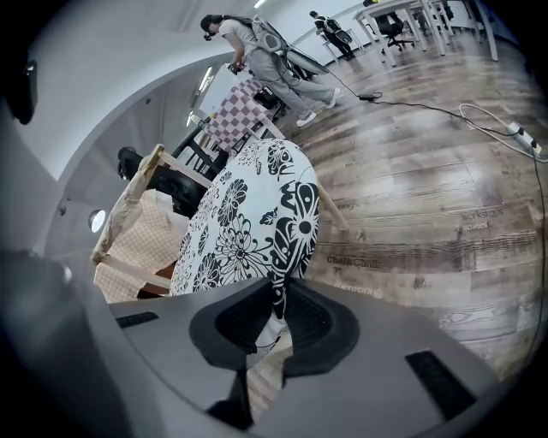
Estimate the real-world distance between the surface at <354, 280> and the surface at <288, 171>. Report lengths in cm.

45.1 cm

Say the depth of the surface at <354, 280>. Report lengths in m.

0.382 m

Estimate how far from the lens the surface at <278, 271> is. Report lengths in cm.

9.9 cm

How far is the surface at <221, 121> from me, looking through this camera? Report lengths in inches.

41.3 in

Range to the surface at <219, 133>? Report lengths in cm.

116.1 cm

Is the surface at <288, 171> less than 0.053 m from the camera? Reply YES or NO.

NO

